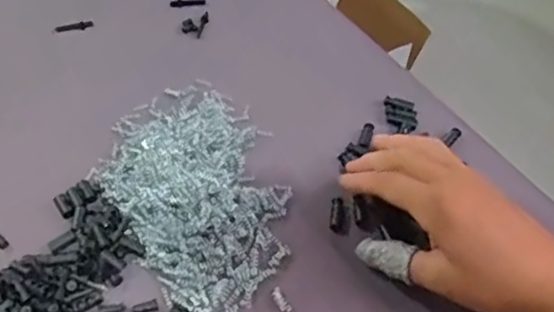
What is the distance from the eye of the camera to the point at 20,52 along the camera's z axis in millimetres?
562

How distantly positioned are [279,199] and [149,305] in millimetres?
122

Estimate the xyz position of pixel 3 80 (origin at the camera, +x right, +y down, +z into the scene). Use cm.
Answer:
(-25.1, -6.9, 53.9)

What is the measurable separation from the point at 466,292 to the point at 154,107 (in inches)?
11.55

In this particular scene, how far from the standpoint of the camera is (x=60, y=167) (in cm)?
47.1

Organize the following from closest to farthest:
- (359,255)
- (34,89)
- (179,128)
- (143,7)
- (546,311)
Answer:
(546,311) < (359,255) < (179,128) < (34,89) < (143,7)

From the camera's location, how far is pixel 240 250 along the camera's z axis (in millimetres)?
409

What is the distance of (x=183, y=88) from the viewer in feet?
1.72

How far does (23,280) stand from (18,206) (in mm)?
81

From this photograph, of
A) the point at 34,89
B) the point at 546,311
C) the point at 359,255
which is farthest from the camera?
the point at 34,89

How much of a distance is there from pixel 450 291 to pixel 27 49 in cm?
44.1

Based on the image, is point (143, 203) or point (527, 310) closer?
point (527, 310)

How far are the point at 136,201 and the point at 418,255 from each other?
19.9 centimetres

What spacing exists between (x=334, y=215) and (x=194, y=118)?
143mm

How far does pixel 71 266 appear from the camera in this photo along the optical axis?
0.39 m

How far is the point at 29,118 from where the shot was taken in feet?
1.69

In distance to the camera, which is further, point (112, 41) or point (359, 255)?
point (112, 41)

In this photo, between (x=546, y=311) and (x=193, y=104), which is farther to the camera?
(x=193, y=104)

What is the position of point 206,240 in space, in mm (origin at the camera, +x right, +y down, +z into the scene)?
(-49, 59, 410)

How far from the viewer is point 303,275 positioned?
39.9 cm

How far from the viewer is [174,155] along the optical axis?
1.445 ft

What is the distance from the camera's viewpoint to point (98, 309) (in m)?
0.38

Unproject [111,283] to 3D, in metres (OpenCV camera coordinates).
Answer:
(-0.111, 0.085, 0.393)
